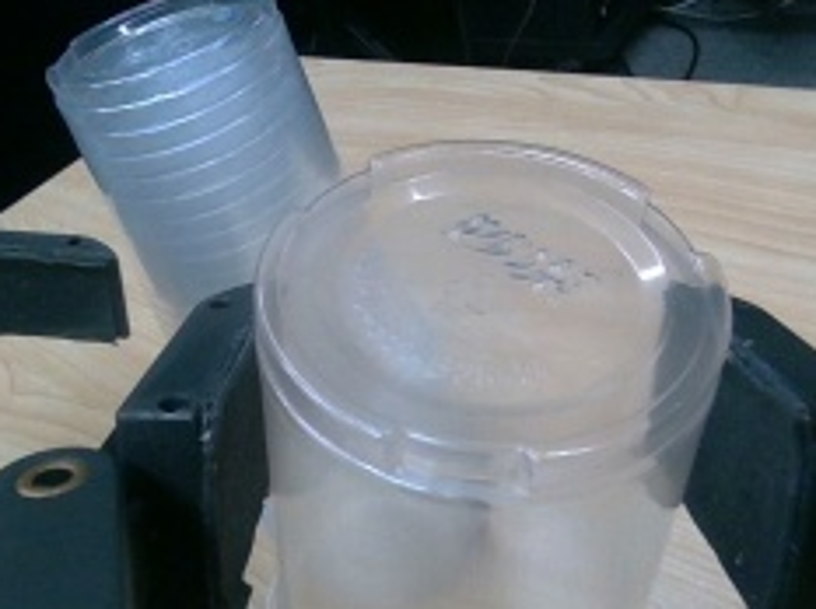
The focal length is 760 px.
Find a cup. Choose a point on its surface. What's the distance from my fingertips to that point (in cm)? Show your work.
Where the fingertips would meet: at (454, 351), depth ≈ 11.2 cm
Cup: at (495, 313), depth ≈ 8.2 cm
Forward = object depth − fingertip depth = 8.2 − 11.2 = -3.0 cm
Right of the fingertips ≈ 0.2 cm
Down from the fingertips ≈ -0.6 cm
Straight-line distance = √(forward² + right² + down²) = √((-3.0)² + 0.2² + (-0.6)²) = 3.1 cm
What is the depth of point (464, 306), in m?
0.083
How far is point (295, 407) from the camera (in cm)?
7.4
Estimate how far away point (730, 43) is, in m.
1.664
